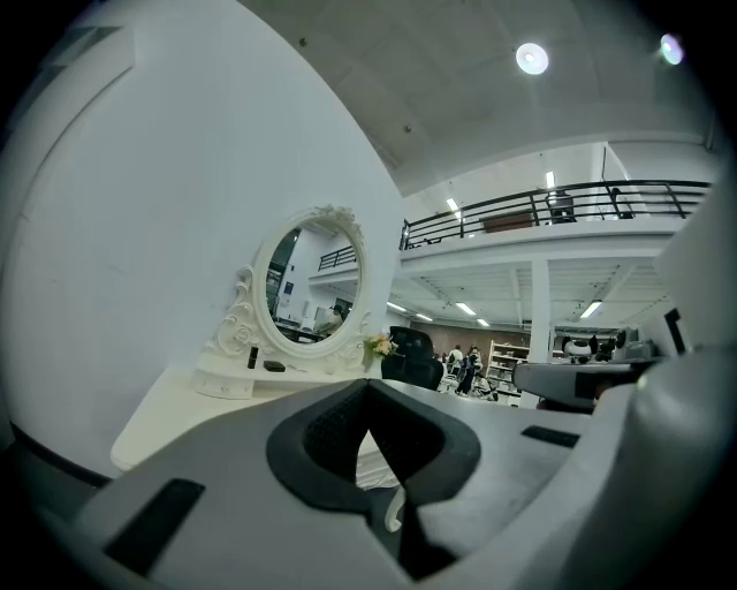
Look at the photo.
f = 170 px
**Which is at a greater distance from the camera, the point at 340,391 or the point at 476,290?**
point at 476,290

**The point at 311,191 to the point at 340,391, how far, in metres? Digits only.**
0.818

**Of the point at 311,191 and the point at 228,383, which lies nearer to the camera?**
point at 228,383

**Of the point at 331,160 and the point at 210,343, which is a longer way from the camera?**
point at 331,160

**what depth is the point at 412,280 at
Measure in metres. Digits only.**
3.753

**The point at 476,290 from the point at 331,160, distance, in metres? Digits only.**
3.946

